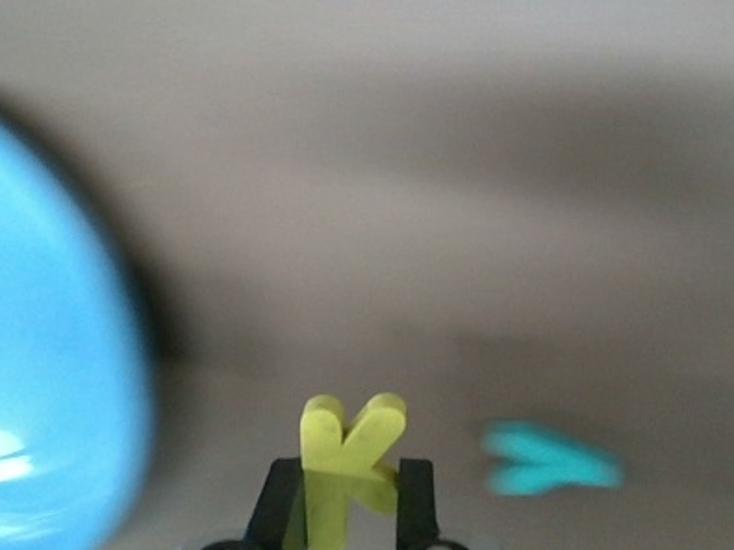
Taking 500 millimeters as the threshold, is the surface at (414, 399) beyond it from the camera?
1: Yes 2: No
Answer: 2
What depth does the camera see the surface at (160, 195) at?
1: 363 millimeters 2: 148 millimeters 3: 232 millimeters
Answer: 3
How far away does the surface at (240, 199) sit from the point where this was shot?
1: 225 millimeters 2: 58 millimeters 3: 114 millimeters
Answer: 1
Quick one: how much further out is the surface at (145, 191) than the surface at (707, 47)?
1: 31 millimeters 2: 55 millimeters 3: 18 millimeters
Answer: 2
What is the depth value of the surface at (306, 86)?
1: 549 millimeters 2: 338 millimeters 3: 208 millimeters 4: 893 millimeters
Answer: 3
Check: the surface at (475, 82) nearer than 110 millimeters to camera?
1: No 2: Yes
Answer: 1
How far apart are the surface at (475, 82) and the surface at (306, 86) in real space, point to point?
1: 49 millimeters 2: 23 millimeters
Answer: 1
